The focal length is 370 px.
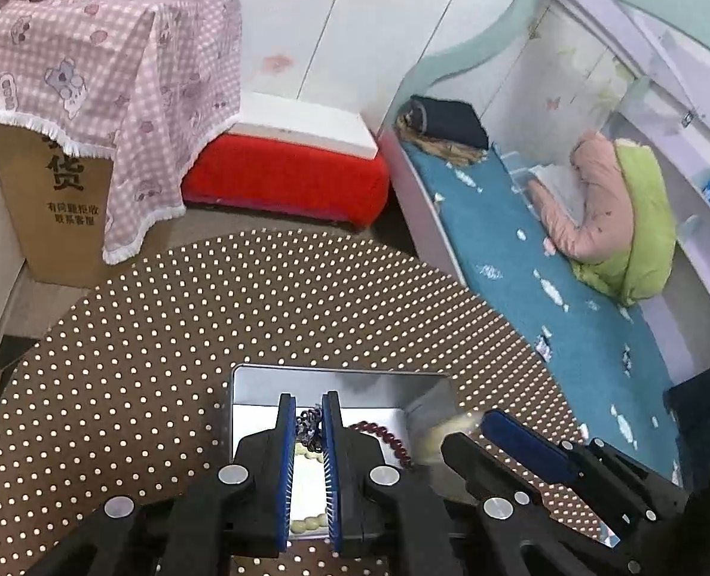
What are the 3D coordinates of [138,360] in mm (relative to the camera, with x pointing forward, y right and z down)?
(233, -156, 52)

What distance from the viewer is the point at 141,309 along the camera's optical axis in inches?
10.17

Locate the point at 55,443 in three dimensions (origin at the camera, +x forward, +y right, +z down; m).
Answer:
(0.169, -0.197, 0.102)

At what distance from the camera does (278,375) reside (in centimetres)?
20.7

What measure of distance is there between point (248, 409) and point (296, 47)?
4.591 feet

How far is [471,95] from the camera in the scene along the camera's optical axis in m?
1.45

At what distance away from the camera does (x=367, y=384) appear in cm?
23.5

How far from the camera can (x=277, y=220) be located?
1.38m

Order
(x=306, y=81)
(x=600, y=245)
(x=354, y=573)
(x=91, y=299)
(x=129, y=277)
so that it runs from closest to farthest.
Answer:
(x=354, y=573), (x=91, y=299), (x=129, y=277), (x=600, y=245), (x=306, y=81)

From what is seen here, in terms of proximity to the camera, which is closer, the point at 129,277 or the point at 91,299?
the point at 91,299

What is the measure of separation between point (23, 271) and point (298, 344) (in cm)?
113.5

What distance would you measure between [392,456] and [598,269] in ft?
4.52

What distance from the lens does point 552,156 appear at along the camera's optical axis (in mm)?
1713

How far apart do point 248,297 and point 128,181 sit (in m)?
0.53

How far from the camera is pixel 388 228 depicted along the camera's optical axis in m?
1.58

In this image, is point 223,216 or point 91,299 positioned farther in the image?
point 223,216

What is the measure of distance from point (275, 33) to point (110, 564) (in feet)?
4.94

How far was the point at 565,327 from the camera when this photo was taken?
102.0 cm

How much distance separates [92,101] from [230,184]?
27.49 inches

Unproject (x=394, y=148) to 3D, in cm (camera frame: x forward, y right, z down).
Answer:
(141.9, 16.7, -56.4)

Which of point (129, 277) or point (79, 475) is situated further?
point (129, 277)

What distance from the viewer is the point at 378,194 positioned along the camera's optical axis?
1401 millimetres

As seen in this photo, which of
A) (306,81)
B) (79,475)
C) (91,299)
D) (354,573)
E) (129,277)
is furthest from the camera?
(306,81)
